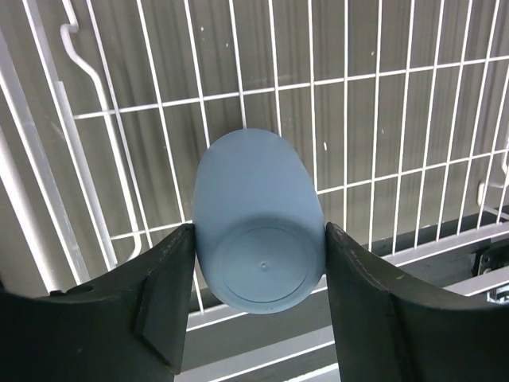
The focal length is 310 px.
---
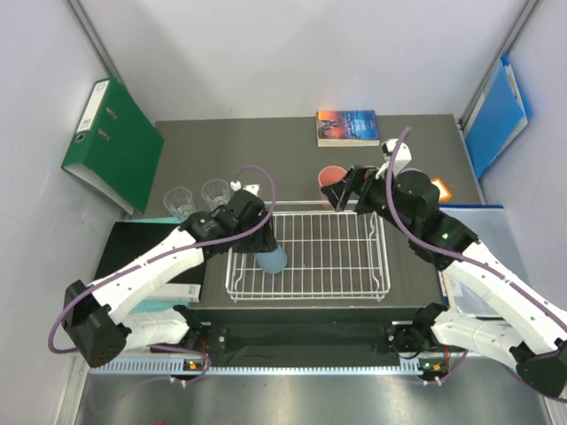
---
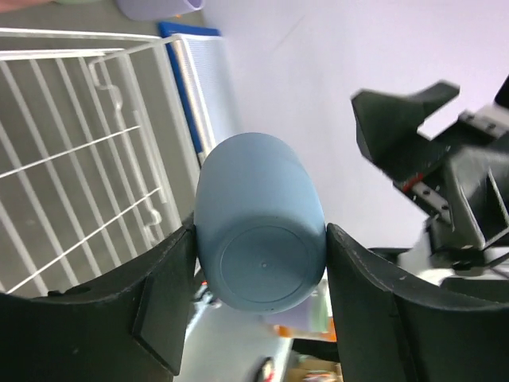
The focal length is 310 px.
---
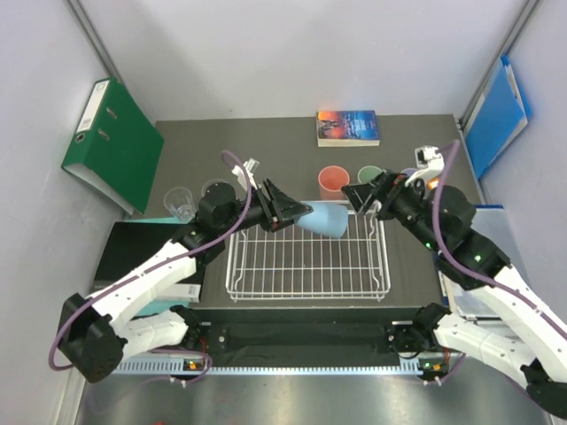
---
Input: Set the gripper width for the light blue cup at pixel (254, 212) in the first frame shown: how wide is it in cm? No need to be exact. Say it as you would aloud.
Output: six centimetres
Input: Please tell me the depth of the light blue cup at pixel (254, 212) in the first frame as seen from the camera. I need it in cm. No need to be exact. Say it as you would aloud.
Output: twelve centimetres
